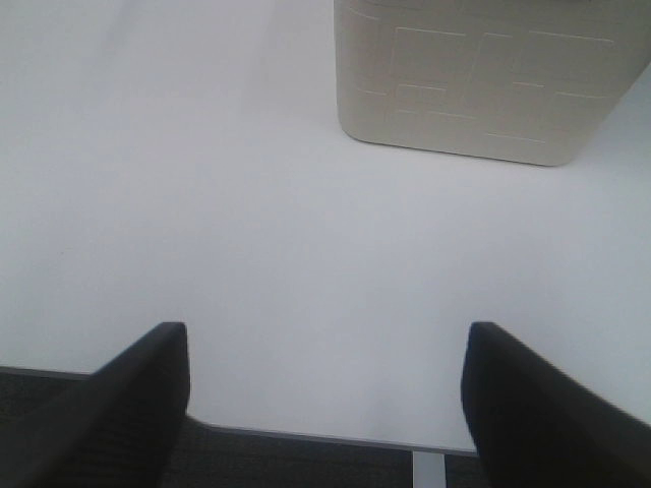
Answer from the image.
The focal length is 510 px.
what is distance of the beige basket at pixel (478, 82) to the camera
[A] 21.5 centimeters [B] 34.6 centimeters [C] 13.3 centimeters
[B]
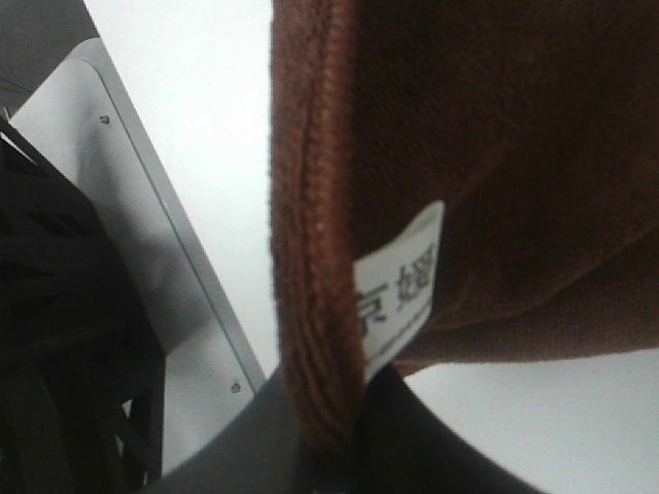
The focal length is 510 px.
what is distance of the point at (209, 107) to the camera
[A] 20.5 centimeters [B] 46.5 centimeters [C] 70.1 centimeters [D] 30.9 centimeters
[A]
